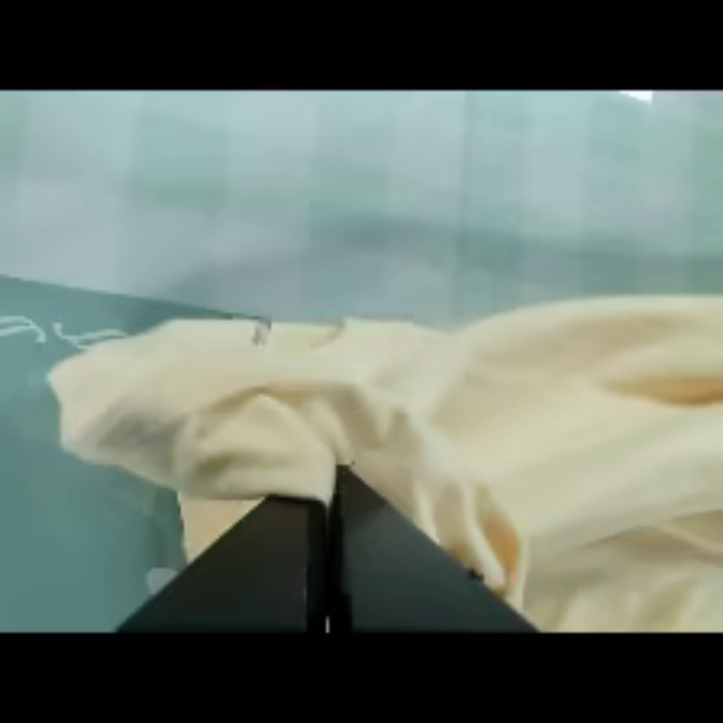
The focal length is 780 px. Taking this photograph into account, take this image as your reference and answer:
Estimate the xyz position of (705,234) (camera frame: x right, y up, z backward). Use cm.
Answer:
(20.7, 7.9, -43.7)

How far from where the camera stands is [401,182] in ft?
1.157

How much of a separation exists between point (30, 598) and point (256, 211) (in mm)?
171

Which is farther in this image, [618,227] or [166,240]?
[618,227]

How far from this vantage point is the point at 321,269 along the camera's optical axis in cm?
33.0

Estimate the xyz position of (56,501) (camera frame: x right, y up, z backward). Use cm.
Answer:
(-10.0, -4.5, -27.5)

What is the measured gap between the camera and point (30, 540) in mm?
272

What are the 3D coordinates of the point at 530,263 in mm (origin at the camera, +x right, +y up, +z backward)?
(95, 55, -380)

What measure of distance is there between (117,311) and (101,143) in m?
0.065

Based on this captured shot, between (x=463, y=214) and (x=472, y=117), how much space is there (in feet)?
0.162

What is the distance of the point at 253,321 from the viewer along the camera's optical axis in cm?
31.3

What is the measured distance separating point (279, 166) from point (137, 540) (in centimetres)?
16.2

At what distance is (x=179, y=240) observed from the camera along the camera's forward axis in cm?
30.5

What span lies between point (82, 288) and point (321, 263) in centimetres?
9.9

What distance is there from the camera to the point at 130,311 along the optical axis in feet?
0.961

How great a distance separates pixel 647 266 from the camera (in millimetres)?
414

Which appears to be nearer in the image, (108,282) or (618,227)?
(108,282)

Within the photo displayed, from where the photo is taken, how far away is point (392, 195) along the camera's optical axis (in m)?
0.350

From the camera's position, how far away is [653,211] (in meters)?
0.419

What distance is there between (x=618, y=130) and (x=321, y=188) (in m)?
0.182
